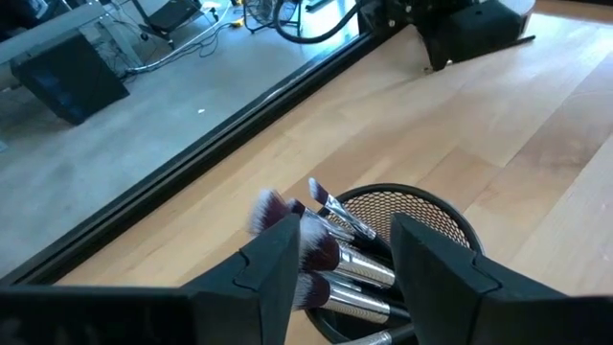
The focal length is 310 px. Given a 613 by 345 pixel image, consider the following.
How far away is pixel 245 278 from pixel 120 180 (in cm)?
220.7

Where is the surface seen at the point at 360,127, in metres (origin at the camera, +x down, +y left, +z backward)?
(-0.055, -0.059, -0.357)

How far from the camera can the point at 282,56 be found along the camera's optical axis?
8.198 ft

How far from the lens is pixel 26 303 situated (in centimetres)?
3.7

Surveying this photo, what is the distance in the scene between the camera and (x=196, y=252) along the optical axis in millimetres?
298

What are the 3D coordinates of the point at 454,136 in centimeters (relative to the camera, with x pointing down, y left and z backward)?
(-4.0, -14.9, -31.8)

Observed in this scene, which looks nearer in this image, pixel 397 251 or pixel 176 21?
pixel 397 251

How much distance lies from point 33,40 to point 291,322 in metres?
3.050

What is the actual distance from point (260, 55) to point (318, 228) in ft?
8.849

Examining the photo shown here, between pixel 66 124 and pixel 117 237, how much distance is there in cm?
293.5

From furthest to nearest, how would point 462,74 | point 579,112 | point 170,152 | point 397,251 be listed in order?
point 170,152 > point 462,74 > point 579,112 > point 397,251

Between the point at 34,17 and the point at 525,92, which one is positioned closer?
the point at 525,92

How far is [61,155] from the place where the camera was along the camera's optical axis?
89.98 inches

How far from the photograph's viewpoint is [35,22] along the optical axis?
7.661 feet

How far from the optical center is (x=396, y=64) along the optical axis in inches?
16.62

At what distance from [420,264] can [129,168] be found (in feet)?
7.428

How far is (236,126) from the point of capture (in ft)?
1.254

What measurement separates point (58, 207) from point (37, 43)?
131.3 centimetres

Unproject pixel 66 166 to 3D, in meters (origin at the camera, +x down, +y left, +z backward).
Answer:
(-0.069, 1.718, -2.176)

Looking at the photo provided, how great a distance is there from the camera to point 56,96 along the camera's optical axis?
2.366 meters

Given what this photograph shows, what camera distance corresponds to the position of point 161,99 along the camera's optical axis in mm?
2495

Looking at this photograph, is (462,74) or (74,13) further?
(74,13)

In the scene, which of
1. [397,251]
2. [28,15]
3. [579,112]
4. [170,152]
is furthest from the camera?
[28,15]
